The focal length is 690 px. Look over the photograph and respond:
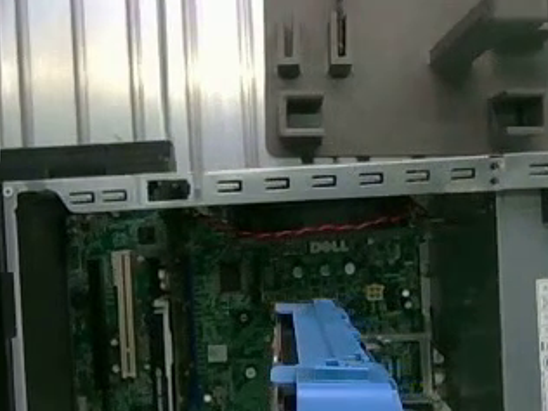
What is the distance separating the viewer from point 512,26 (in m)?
0.363

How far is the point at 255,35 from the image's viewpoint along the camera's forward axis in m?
0.500

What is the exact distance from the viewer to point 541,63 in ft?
1.616

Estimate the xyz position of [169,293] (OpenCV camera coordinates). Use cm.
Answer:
(-6.2, 5.3, 41.1)

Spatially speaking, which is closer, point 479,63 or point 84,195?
point 84,195

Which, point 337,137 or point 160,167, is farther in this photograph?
point 337,137

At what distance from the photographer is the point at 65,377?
442mm

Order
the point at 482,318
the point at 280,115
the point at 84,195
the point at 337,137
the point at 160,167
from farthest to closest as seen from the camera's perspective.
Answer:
1. the point at 337,137
2. the point at 280,115
3. the point at 482,318
4. the point at 160,167
5. the point at 84,195

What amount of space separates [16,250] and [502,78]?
13.72 inches

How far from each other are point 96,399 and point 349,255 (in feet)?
0.661

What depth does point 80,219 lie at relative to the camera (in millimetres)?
476

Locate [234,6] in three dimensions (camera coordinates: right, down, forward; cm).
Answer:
(-2.8, -14.3, 50.0)

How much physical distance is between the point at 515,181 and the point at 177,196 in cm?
16.0

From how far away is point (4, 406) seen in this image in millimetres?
320

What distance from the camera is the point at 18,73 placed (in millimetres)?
499

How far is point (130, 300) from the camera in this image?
18.26 inches

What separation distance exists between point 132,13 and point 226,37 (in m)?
0.069

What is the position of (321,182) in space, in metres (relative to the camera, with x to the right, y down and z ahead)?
(0.022, -0.010, 0.322)

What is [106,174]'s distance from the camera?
13.38 inches

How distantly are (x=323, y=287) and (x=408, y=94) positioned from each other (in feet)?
0.492

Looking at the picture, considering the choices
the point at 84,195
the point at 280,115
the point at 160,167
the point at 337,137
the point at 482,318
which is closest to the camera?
the point at 84,195

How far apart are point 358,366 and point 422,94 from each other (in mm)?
381
